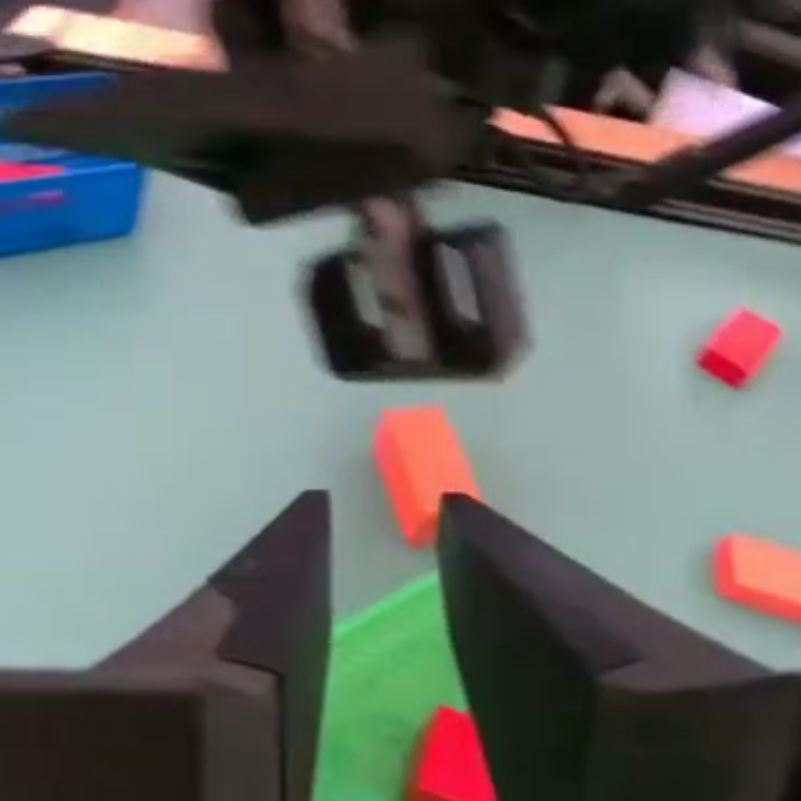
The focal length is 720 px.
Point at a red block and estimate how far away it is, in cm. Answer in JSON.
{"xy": [737, 352], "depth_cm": 43.9}
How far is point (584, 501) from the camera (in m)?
0.368
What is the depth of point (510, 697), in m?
0.077
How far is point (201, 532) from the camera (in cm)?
32.8
